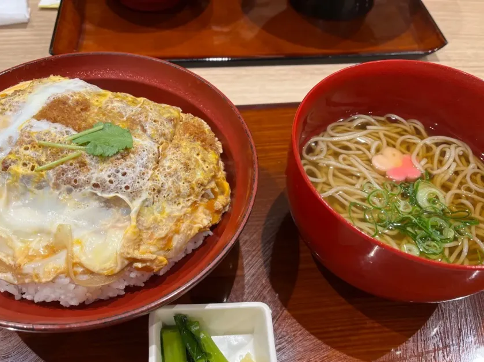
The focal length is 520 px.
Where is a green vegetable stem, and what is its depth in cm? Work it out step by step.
Location: (92, 143)
Edge pixels: (35, 169), (130, 133)
Apparent size = sqrt((130 - 35)^2 + (169 - 133)^2) = 102 px
True size: about 5.2 cm
Depth = focal length * true size / apparent size = 520 * 5.2 / 102 = 26.5 cm
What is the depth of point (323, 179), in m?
0.29
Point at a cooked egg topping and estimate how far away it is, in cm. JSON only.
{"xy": [80, 189], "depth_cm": 25.4}
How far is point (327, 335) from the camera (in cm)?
27.0
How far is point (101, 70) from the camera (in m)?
0.32
